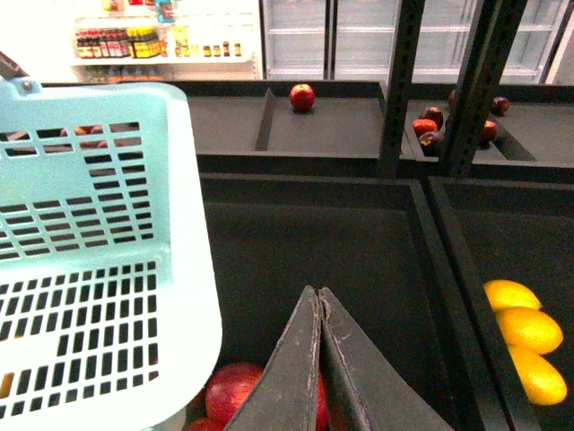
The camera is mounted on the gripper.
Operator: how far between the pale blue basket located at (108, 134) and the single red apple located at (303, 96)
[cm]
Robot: The distance is about 113.1 cm.
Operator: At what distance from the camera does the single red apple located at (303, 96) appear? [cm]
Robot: 135.7 cm from the camera.
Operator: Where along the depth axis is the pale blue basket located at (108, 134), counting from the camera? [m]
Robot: The depth is 0.319 m.
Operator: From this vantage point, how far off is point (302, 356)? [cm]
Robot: Roughly 7.1 cm.
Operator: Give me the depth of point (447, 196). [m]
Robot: It's 0.752 m away.
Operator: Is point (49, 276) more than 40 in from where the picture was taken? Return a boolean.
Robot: False
